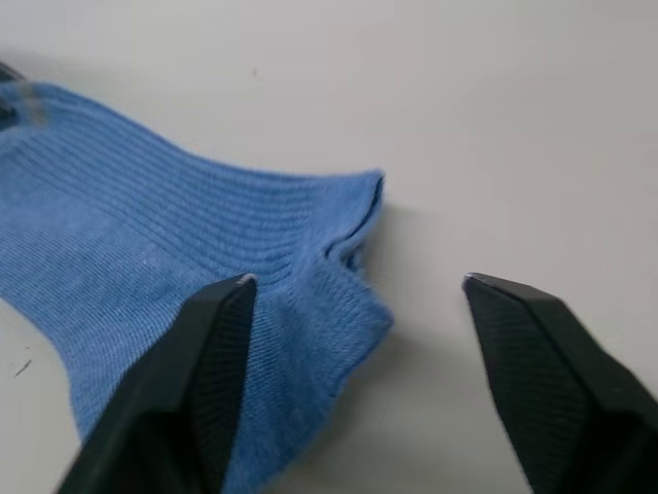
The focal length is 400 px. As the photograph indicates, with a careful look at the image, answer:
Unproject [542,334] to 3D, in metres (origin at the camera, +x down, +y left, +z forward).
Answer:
(0.015, -0.036, 0.068)

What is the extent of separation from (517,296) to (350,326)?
0.03 m

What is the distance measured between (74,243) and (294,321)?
8.5 centimetres

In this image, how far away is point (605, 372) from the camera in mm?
61

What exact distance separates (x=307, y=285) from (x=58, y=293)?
0.271 ft

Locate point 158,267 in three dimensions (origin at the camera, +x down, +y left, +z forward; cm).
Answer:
(0.7, 5.3, 12.5)

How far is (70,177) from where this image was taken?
153 mm

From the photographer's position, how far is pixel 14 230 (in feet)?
0.46

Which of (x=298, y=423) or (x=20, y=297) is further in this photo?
(x=20, y=297)

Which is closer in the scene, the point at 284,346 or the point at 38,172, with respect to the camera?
the point at 284,346

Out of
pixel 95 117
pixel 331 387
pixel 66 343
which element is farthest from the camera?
pixel 95 117

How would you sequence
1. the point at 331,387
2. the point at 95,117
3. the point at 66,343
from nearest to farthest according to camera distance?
the point at 331,387 < the point at 66,343 < the point at 95,117

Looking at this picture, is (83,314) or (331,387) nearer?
(331,387)

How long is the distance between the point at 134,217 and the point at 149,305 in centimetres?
3.5

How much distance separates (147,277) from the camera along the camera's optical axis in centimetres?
12.3

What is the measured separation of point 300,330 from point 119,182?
0.10 metres

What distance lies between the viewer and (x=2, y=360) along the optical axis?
11.7 cm

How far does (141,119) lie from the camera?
0.17m

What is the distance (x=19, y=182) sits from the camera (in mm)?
156

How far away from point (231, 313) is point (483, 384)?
0.180ft

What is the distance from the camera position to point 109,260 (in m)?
0.13

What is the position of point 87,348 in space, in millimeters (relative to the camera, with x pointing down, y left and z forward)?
(30, 69, 113)

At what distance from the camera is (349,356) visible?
0.08 meters
